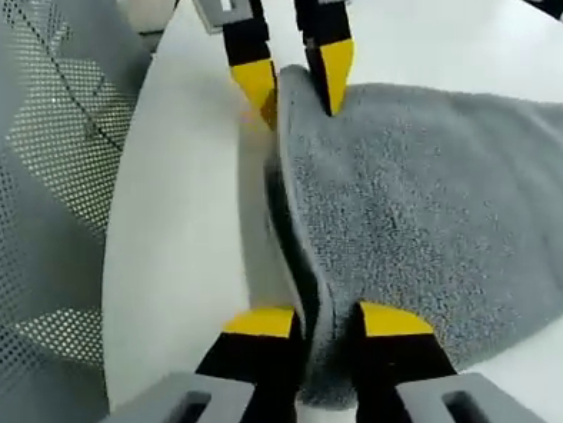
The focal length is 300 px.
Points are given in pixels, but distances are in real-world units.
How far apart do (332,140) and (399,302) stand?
95 mm

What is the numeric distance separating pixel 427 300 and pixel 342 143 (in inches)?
3.83

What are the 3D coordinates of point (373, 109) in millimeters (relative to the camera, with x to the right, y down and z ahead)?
(59, -65, 180)

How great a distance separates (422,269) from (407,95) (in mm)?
126

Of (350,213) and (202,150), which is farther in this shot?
(202,150)

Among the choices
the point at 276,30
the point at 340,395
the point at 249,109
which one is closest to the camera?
the point at 340,395

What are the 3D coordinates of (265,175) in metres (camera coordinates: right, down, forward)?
(-0.009, -0.020, 0.163)

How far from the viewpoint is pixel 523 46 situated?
318 millimetres

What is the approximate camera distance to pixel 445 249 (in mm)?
137

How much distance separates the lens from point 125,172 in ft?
0.520

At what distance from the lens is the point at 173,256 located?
0.140 meters

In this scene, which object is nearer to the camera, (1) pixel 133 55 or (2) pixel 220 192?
(2) pixel 220 192

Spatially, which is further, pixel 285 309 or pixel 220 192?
pixel 220 192

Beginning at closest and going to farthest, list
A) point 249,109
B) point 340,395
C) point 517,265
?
point 340,395, point 517,265, point 249,109

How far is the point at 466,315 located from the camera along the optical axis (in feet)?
0.395

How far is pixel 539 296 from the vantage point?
0.122 meters

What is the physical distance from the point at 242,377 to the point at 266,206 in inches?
3.83

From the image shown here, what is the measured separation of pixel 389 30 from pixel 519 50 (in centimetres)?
25.5

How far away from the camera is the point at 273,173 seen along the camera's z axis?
0.161 metres

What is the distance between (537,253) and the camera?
0.134 m

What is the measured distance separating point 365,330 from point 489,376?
9.8 cm

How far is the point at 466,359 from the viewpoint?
0.368 feet

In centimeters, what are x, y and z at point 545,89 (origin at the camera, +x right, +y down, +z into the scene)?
(34.1, -14.9, 25.8)
